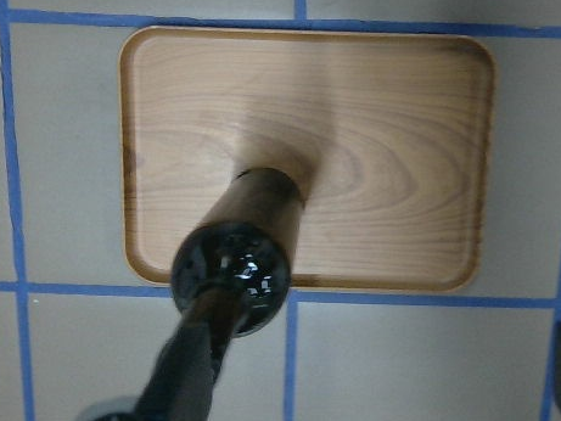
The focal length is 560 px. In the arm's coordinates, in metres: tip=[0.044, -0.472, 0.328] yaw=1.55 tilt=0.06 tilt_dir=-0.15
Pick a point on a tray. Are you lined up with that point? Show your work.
Tray: pixel (375, 121)
Going straight down, the gripper lands at: (351, 138)
Error right in the picture: about 0.020 m
Error up in the picture: about 0.014 m
Picture right, in the arm's axes = (cos(yaw), sin(yaw)) = (cos(1.55), sin(1.55)) = (0.021, 1.000)
Picture up, in the arm's axes = (-sin(yaw), cos(yaw)) = (-1.000, 0.021)
Move = error right * picture right + error up * picture up = 0.020 * (0.021, 1.000) + 0.014 * (-1.000, 0.021) = (-0.014, 0.020) m
New position = tip + move = (0.044, -0.472) + (-0.014, 0.020) = (0.030, -0.452) m
Distance to move = sqrt((-0.014)^2 + 0.020^2) = 0.024 m
Lined up (within 0.02 m)? 0.024 >= 0.02, so no
